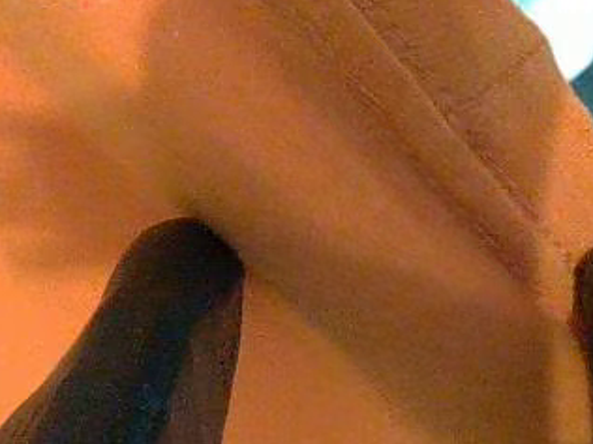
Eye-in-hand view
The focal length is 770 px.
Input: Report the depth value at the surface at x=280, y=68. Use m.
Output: 0.087 meters
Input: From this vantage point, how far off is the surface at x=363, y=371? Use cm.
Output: 10.7 centimeters
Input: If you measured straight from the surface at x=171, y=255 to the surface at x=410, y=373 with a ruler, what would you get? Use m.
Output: 0.038 meters
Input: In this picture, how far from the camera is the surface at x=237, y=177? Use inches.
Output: 3.7 inches
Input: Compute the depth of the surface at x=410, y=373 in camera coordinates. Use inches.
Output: 4.1 inches
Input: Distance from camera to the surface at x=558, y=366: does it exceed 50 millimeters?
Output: Yep
